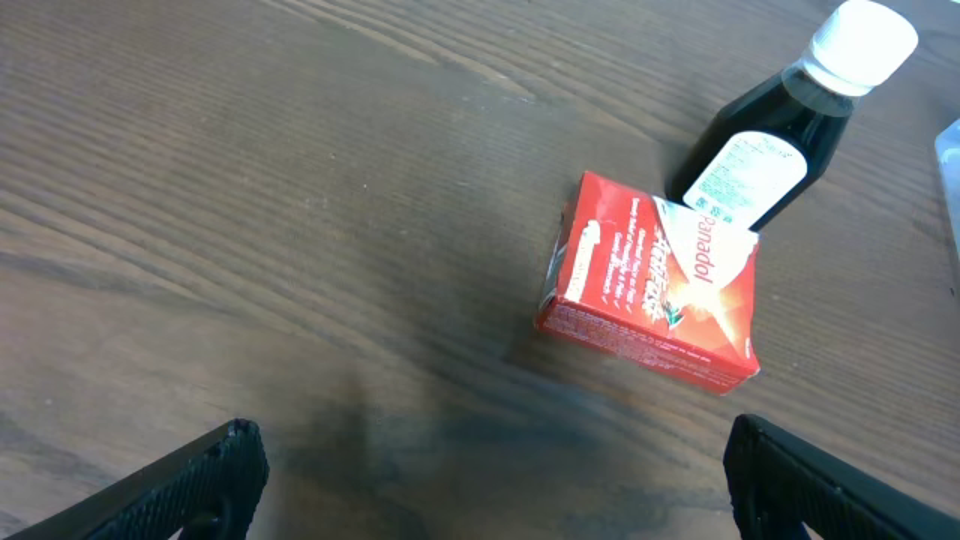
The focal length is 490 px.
To centre the red Panadol box near <648, 291> in the next shot, should the wrist yaw left or right?
Answer:
right
In normalised coordinates running from -1 at the right edge to +1 at the left edge, is the red Panadol box near <648, 291>'s horizontal coordinate negative or positive?
Answer:
negative
